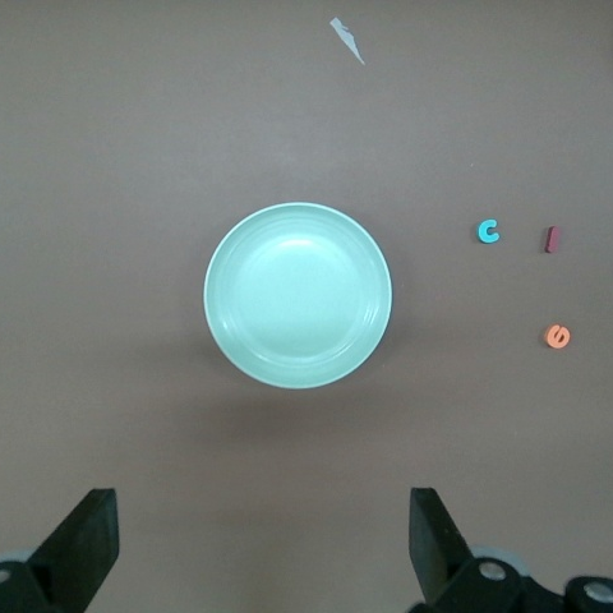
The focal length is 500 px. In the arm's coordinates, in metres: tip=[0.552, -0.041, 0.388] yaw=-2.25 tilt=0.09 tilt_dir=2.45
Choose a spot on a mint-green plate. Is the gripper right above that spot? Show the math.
Mint-green plate: pixel (296, 284)
Going straight down, the gripper lands at: (287, 306)
Offset right in the image ≈ 0.010 m
Offset up in the image ≈ 0.024 m
Image right, in the arm's axes = (cos(yaw), sin(yaw)) = (cos(-2.25), sin(-2.25)) = (-0.628, -0.778)
Image up, in the arm's axes = (-sin(yaw), cos(yaw)) = (0.778, -0.628)
Move = offset right * image right + offset up * image up = 0.010 * (-0.628, -0.778) + 0.024 * (0.778, -0.628) = (0.012, -0.023) m
Goal = tip + move = (0.552, -0.041) + (0.012, -0.023) = (0.564, -0.064) m
Length of the move = sqrt(0.012^2 + (-0.023)^2) = 0.026 m
Lined up (within 0.02 m)? 0.026 >= 0.02, so no
